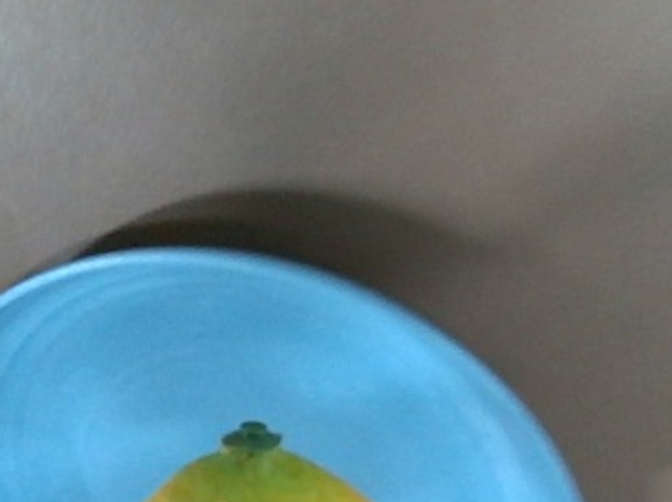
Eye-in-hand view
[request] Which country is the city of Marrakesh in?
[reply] Morocco
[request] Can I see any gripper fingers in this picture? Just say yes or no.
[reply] No
[request] Depth order question: does the blue plate at pixel (183, 399) come after pixel (117, 12) going away from the camera?
[reply] Yes.
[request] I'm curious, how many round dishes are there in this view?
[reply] There is one round dish.
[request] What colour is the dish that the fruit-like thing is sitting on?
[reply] The dish is blue.
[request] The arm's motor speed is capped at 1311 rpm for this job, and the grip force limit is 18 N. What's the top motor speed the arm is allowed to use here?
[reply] The motor speed is capped at 1311 rpm.
